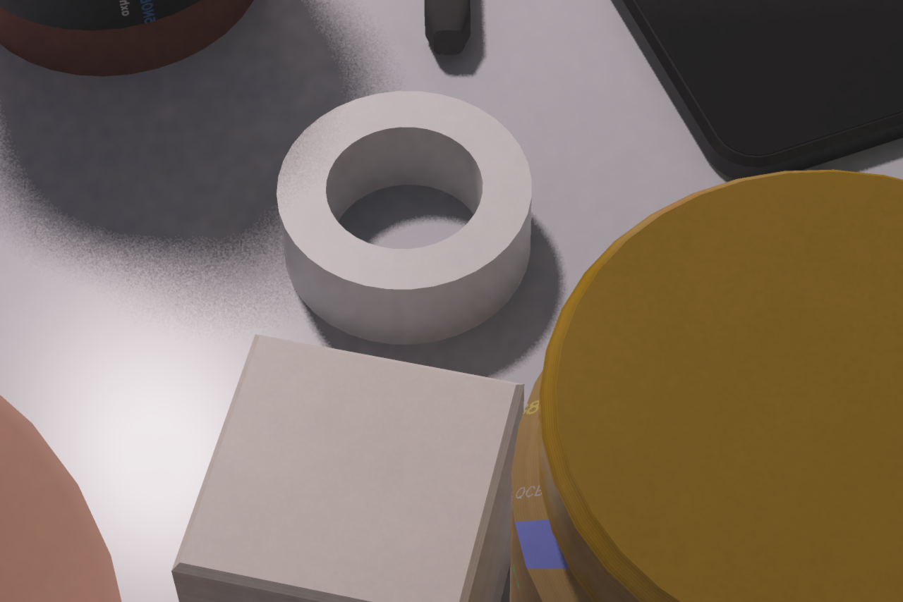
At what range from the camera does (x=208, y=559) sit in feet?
1.14

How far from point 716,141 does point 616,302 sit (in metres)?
0.20

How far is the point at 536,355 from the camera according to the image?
428 millimetres

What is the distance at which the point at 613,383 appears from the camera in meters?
0.25

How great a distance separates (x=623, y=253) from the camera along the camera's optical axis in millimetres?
262

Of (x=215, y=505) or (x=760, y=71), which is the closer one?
(x=215, y=505)

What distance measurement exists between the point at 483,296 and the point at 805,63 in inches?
3.73

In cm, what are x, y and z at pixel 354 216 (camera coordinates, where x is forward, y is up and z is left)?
(45.0, 1.8, 2.1)

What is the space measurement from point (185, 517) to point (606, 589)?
0.589 feet

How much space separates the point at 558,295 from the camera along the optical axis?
43.7 cm

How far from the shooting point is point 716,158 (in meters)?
0.45

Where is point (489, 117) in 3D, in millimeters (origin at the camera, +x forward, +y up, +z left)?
(441, 38, -8)

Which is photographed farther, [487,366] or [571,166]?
[571,166]

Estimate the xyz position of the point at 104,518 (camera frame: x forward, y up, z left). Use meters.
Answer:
(0.407, -0.042, 0.067)

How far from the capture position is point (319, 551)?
0.35 m

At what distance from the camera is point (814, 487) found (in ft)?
0.79

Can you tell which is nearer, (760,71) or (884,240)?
(884,240)

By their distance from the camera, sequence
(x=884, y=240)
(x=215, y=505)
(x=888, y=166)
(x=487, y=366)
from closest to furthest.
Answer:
1. (x=884, y=240)
2. (x=215, y=505)
3. (x=487, y=366)
4. (x=888, y=166)

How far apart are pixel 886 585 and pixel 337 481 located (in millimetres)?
138

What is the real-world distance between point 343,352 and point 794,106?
0.14m

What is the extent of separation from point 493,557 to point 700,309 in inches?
4.80

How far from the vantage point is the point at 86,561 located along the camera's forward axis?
37.5 cm

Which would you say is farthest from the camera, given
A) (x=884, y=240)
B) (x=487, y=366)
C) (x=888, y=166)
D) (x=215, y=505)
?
(x=888, y=166)
